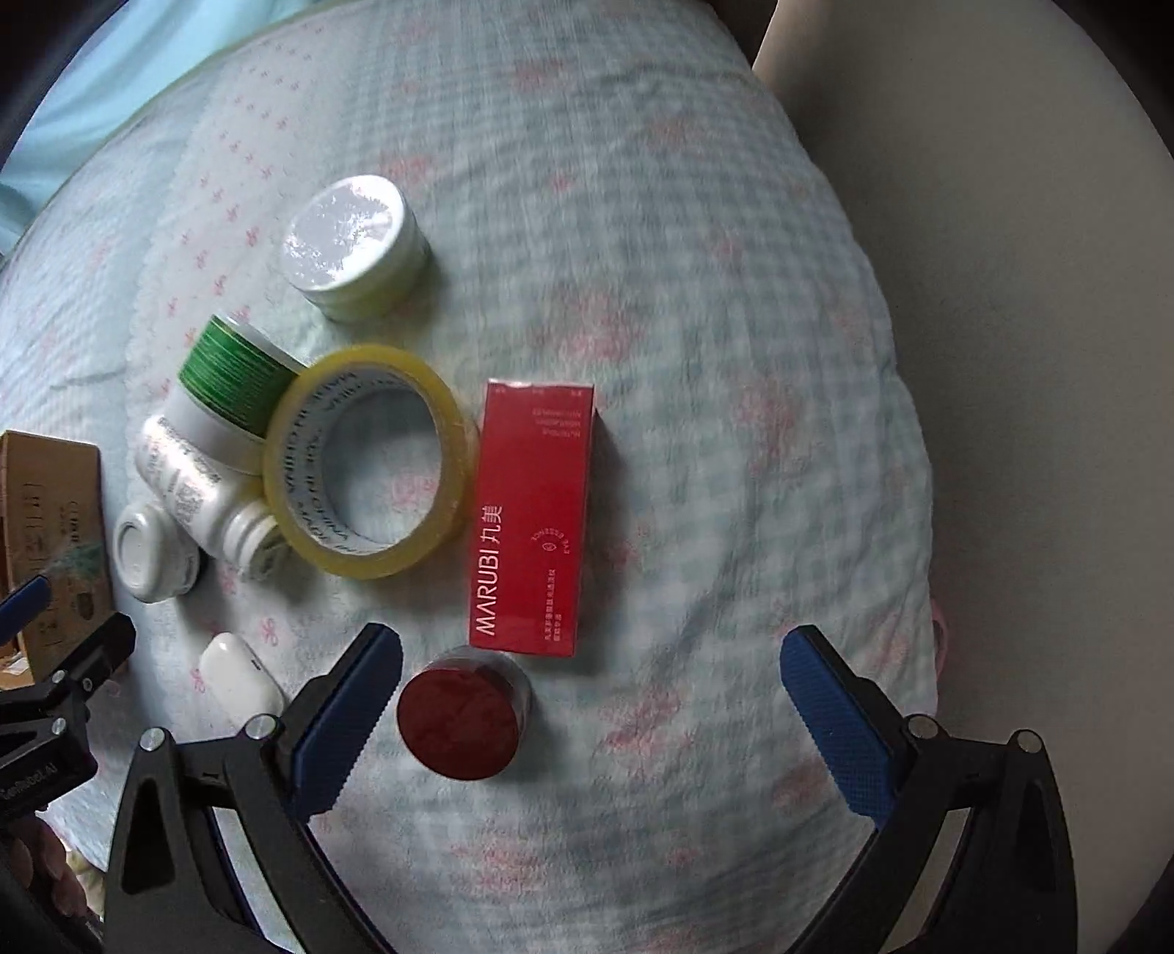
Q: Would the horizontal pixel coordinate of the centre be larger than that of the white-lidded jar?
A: Yes.
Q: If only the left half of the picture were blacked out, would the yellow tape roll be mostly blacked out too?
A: Yes.
